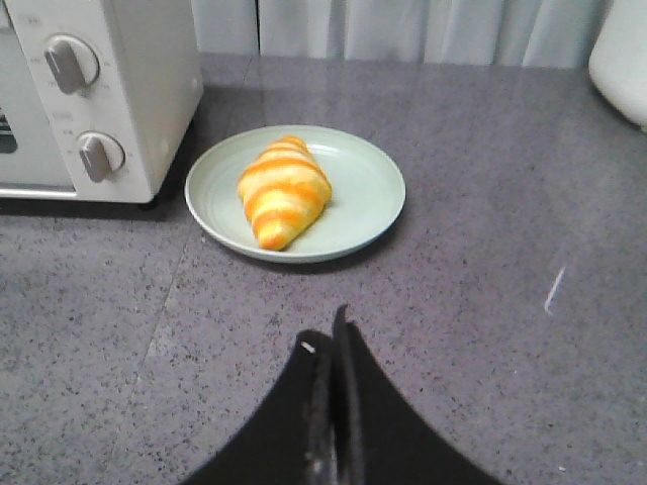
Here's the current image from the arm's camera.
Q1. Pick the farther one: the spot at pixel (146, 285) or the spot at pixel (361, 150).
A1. The spot at pixel (361, 150)

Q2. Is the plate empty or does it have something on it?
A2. It has something on it

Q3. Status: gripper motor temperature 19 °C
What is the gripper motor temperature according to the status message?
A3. The gripper motor temperature is 19 °C.

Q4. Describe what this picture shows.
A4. A black gripper points toward a pale green plate holding a croissant on a speckled grey counter, beside a light-coloured appliance with two knobs.

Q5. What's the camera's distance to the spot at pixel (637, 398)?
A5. About 32.8 cm

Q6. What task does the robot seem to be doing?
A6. Possibly handling the croissant or plate

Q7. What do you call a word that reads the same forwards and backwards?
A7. It is called a palindrome.

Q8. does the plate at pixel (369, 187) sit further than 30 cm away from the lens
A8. Yes

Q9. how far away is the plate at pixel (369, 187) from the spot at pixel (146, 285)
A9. About 22.0 cm

